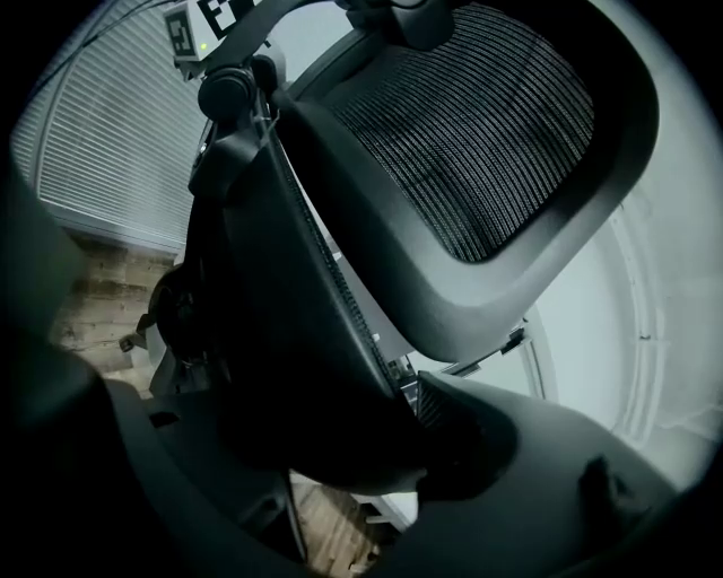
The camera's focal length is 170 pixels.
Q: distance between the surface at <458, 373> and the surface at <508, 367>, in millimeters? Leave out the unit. 428
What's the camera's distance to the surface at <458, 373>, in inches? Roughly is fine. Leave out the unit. 43
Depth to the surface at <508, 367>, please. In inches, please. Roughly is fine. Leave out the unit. 39
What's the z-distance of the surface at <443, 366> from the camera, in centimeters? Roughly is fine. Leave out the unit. 108
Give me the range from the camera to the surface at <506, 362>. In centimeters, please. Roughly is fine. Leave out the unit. 101
